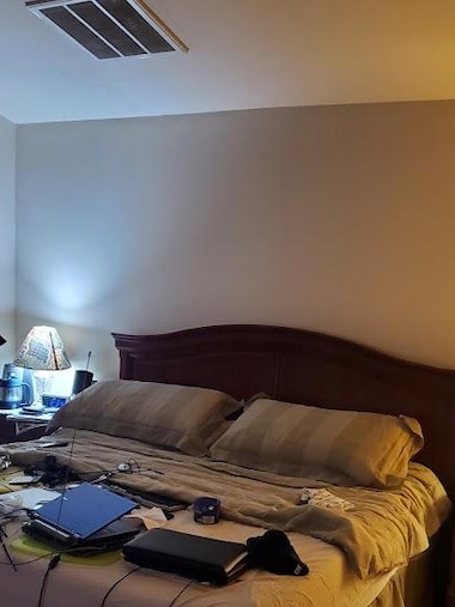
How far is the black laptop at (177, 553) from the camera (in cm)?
193.4
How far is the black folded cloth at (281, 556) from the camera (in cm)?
199.1
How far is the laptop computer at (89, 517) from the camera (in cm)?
220.1
